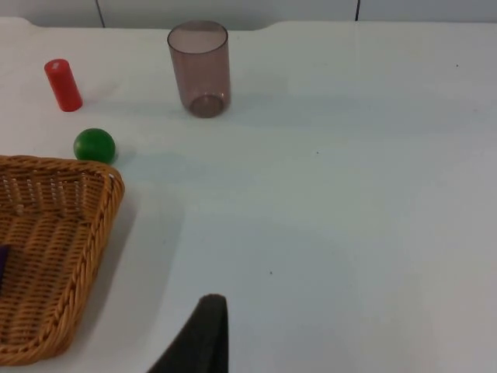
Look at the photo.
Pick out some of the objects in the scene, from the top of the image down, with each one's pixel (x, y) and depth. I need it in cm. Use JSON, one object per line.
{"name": "translucent brown cup", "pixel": [199, 50], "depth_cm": 58.6}
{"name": "red cylinder", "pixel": [58, 72], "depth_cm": 57.9}
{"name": "green ball", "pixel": [92, 144], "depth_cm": 52.5}
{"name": "brown wicker basket", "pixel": [57, 216], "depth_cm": 49.1}

